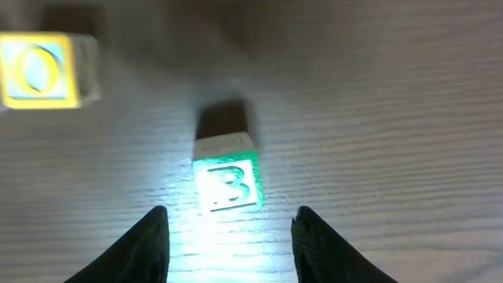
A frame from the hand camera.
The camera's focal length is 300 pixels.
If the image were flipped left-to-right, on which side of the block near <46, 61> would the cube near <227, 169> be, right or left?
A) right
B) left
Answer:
B
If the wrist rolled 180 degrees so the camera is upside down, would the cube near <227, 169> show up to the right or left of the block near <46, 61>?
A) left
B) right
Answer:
A
